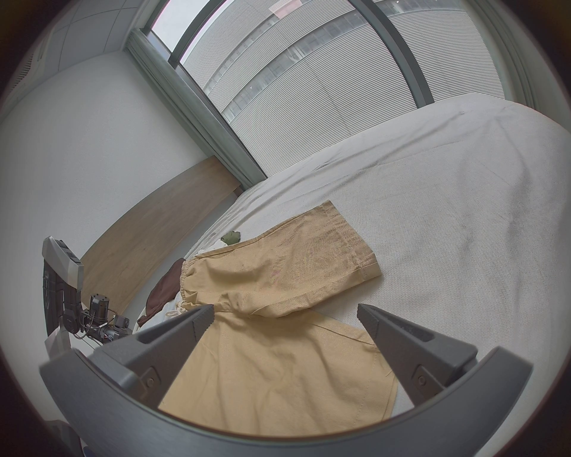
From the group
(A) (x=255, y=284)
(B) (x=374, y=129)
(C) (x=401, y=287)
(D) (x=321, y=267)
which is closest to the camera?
(C) (x=401, y=287)

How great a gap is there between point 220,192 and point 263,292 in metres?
1.200

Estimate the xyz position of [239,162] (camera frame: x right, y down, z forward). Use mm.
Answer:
(-393, -581, 1251)

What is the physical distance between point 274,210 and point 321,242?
30.1 cm

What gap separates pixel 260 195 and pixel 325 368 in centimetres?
83.1

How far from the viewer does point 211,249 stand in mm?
516

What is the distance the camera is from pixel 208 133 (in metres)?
1.109

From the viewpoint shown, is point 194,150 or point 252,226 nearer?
point 252,226

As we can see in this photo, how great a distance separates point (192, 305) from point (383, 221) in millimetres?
425

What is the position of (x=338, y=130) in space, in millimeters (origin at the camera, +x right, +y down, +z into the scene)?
(377, -687, 931)

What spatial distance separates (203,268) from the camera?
378 millimetres

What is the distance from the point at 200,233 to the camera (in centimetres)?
108.3

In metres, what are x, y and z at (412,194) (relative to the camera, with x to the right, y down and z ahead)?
(0.208, -0.057, 0.205)

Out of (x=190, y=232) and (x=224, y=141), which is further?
(x=224, y=141)

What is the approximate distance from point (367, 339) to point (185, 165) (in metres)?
1.533

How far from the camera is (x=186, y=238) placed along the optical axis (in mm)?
989

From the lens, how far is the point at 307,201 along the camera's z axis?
423mm

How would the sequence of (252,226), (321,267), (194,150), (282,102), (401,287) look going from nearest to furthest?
1. (401,287)
2. (321,267)
3. (252,226)
4. (282,102)
5. (194,150)

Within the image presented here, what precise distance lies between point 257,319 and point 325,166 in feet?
1.832

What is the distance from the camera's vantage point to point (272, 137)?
113.8 centimetres

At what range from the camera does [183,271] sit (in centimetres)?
40.4

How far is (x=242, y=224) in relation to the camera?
633 millimetres

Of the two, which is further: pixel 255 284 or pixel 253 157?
pixel 253 157
